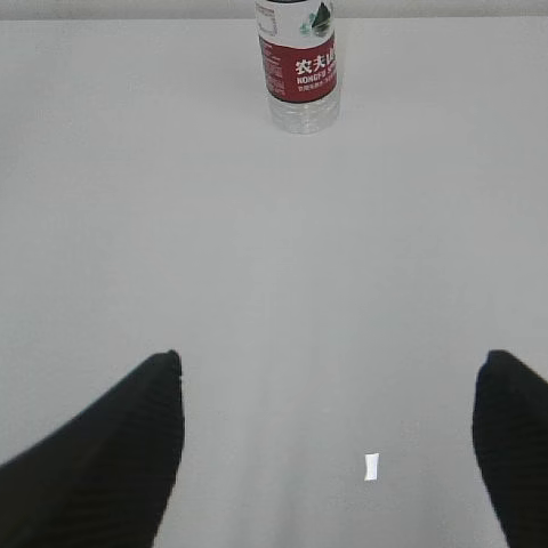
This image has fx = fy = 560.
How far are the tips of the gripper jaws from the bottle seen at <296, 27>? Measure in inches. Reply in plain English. 14.2 in.
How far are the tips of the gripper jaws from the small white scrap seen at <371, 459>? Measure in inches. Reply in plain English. 8.7 in.
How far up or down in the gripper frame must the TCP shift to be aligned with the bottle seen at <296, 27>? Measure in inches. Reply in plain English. Move 2.1 in up.
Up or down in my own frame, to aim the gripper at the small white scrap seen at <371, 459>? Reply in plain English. The gripper should go down.
